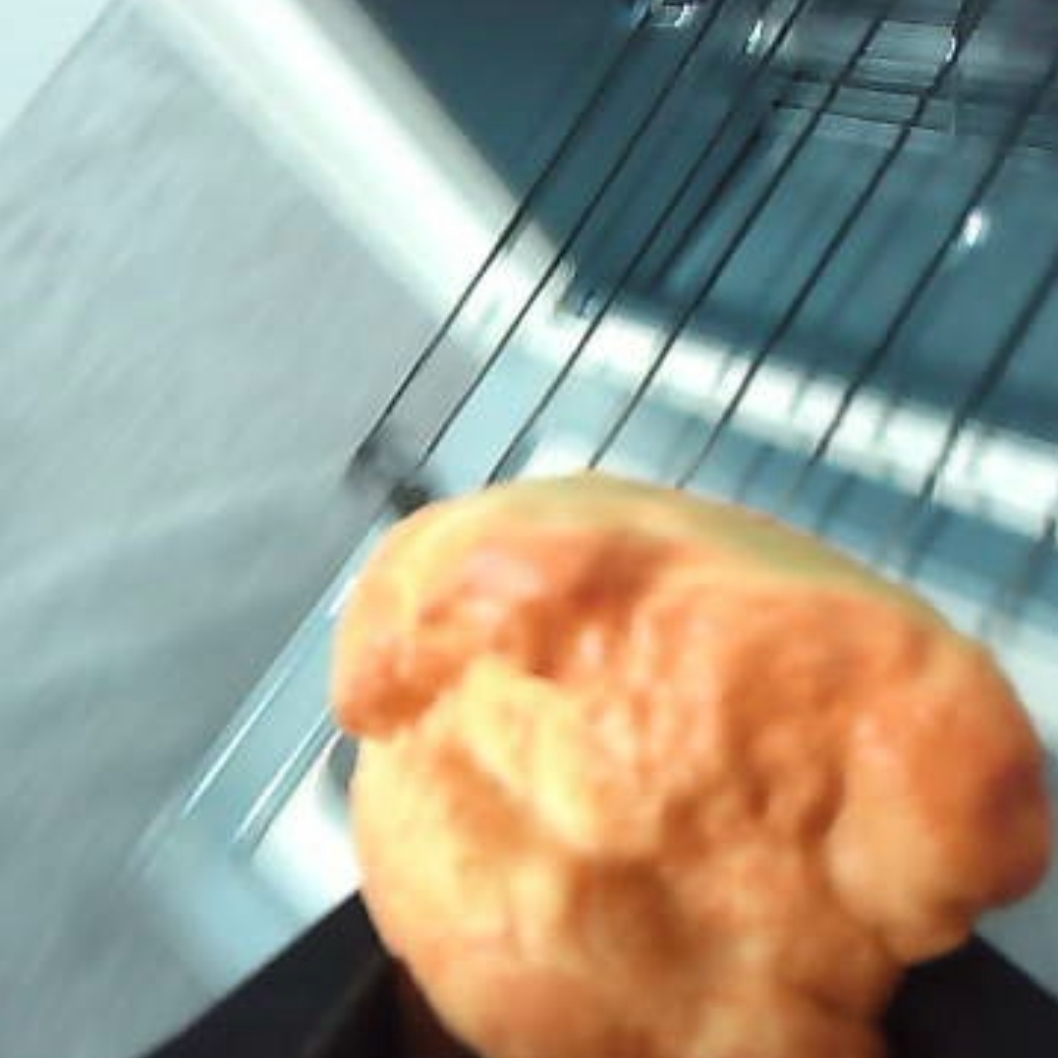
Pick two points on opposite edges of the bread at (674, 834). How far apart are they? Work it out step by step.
True size ≈ 4.4 cm
Edge pixels: (336, 639), (905, 967)
Size in pixels = √((905 − 336)² + (967 − 639)²) = 657 px
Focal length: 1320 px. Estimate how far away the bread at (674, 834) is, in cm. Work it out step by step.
Depth = focal length × true size / size in pixels = 1320 × 4.4 / 657 = 8.8 cm
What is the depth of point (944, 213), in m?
0.324
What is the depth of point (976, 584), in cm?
29.5
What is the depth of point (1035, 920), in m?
0.258
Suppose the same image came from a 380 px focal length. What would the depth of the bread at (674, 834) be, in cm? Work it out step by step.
Depth = focal length × true size / size in pixels = 380 × 4.4 / 657 = 2.5 cm
